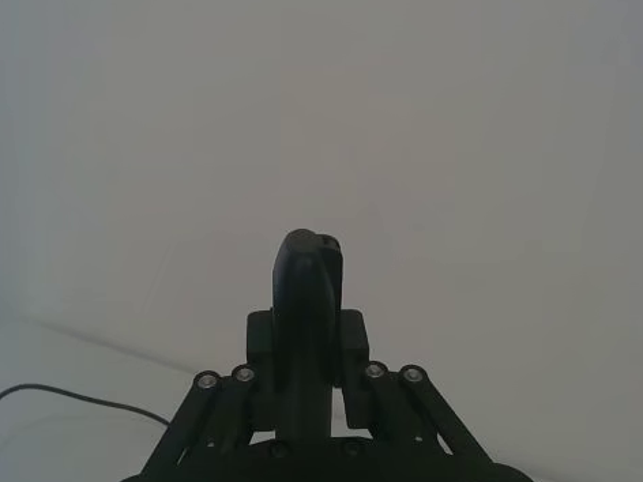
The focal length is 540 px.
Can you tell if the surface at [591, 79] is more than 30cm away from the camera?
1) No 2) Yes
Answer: 2
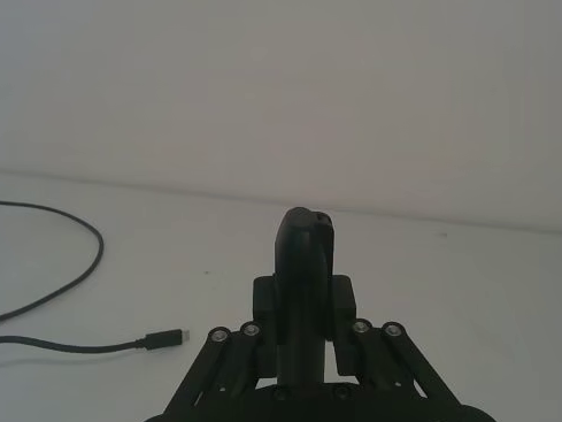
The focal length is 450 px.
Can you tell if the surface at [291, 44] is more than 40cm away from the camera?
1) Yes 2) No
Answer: 1
